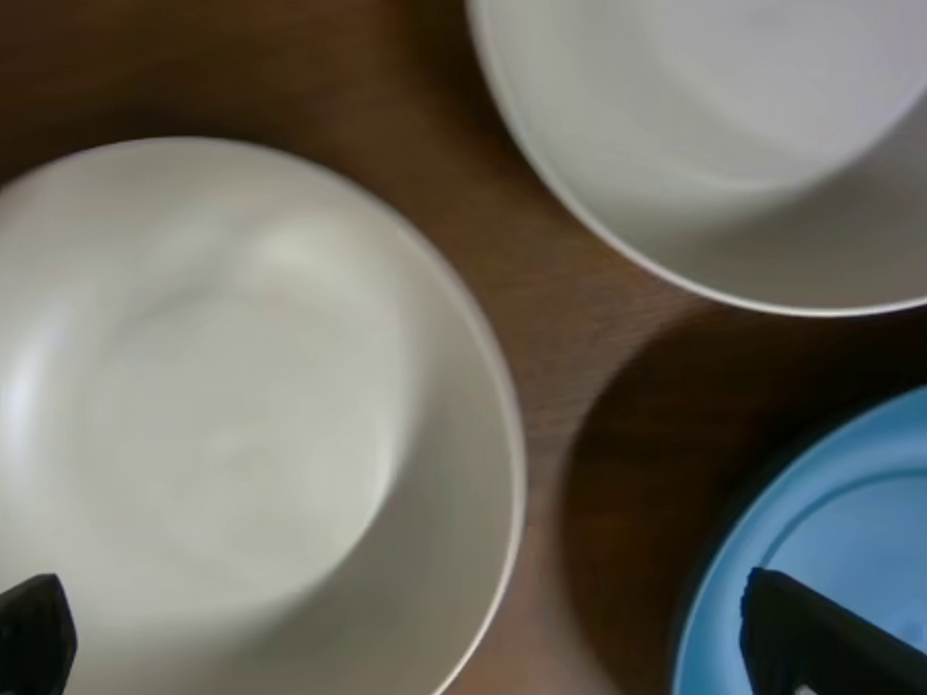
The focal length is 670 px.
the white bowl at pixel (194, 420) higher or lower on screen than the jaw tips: higher
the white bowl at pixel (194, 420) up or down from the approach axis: down
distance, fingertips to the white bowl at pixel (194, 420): 0.166 m
